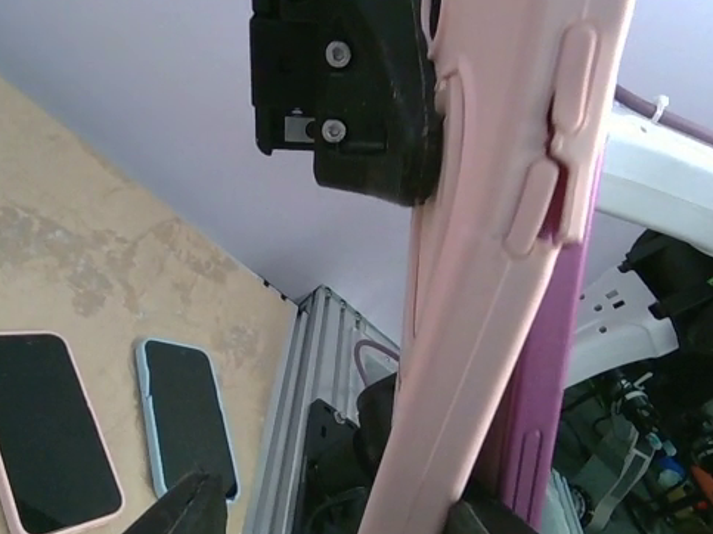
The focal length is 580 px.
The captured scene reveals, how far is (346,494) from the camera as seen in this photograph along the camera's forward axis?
20.09 inches

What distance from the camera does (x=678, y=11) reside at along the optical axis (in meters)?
0.609

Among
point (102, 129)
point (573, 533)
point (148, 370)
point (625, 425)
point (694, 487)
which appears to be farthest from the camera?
point (694, 487)

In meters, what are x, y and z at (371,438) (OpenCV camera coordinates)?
(0.012, 0.146, 0.483)

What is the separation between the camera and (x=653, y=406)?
1.684m

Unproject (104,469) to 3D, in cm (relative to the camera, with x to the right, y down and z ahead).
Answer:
(-17.6, 14.1, 38.3)

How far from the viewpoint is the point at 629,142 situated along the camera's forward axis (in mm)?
315

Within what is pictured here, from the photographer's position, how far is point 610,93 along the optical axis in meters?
0.070

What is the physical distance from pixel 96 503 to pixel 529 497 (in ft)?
1.192

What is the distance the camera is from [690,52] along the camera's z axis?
63.0cm

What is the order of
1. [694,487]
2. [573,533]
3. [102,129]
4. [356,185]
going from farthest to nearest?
[694,487], [573,533], [102,129], [356,185]

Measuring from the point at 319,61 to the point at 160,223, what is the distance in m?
0.515

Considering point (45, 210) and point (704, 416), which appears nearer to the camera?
point (45, 210)

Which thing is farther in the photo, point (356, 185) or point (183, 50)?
point (183, 50)

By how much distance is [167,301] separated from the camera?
565mm

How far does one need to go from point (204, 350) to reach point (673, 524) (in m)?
4.136

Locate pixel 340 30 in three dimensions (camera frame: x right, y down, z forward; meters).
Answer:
(-0.005, -0.064, 0.160)

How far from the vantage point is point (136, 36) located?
643 millimetres

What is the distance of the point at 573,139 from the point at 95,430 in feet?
1.354

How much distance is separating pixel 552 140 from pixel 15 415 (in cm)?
39.9

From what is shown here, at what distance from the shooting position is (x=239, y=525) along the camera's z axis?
0.453m

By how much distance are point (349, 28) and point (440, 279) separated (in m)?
0.085

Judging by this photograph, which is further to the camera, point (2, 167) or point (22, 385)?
point (2, 167)
